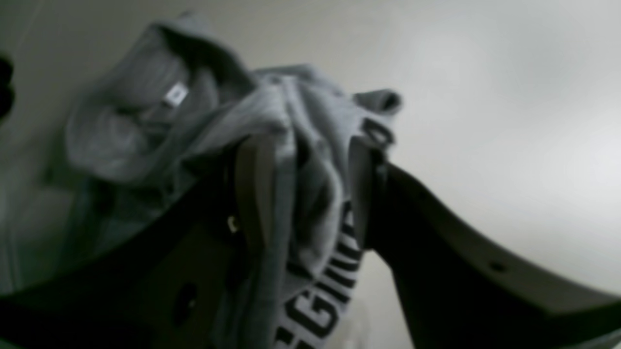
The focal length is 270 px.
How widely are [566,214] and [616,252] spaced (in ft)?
0.131

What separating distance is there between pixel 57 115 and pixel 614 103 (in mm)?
454

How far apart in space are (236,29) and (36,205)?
0.726 ft

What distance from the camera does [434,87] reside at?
207mm

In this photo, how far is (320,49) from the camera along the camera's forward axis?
216 mm

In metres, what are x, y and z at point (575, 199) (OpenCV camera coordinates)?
(0.187, 0.017, 0.186)

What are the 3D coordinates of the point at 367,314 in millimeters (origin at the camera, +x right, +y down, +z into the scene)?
(39, 99, 187)

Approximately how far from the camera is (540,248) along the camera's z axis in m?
0.182

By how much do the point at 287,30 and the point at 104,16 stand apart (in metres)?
0.174

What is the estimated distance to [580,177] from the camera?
0.188m

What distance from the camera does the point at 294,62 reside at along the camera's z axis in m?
0.216

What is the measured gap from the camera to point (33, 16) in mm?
246

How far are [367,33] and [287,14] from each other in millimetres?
69

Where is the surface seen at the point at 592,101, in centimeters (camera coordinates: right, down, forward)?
(21.1, -5.6, 19.6)

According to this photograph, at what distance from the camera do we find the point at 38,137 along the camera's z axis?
0.229 m

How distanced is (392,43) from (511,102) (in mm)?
101

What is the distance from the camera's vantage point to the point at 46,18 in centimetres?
24.5

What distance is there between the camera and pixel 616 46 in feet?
0.653
